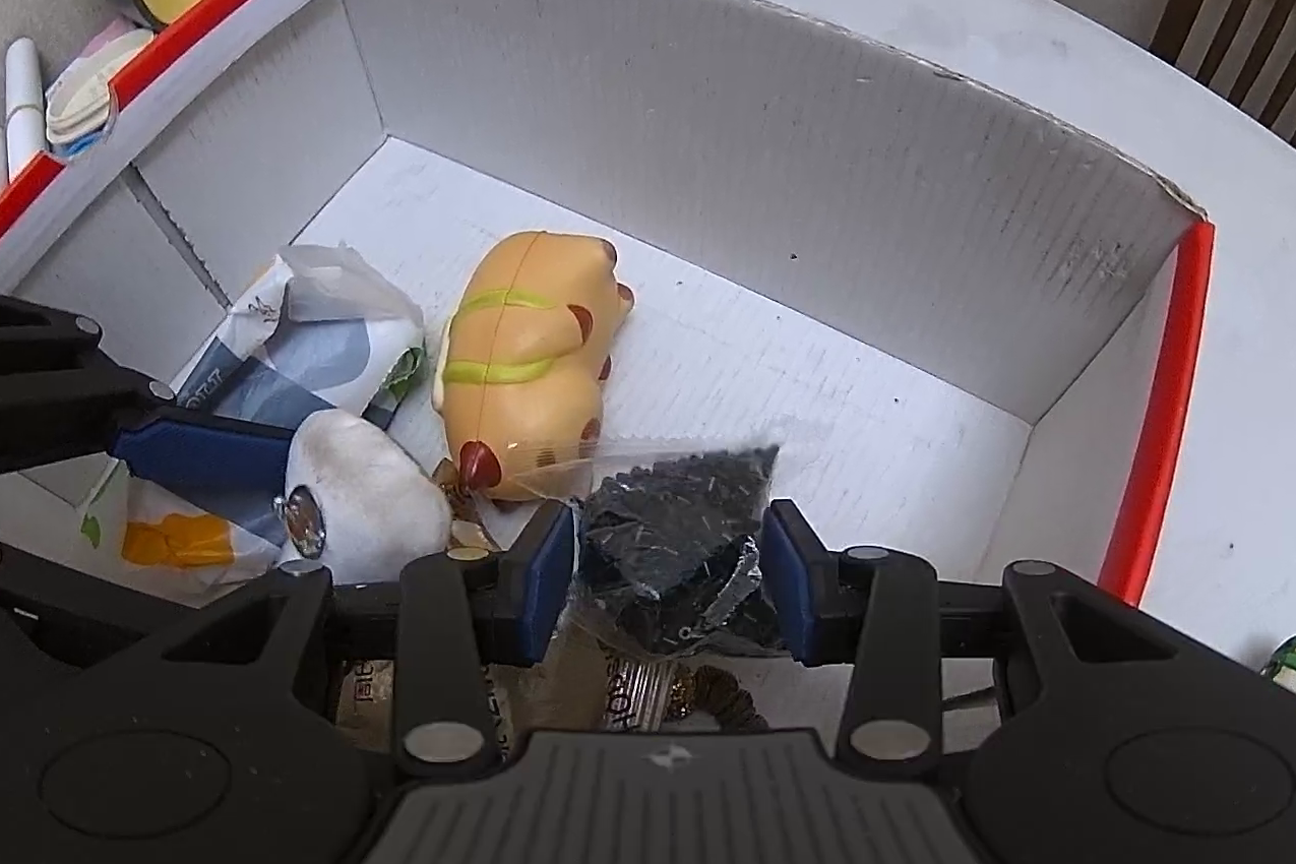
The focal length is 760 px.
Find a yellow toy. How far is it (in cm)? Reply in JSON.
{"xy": [526, 362], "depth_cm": 19.1}
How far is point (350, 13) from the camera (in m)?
0.24
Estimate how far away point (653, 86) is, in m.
0.20
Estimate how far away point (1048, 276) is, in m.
0.18
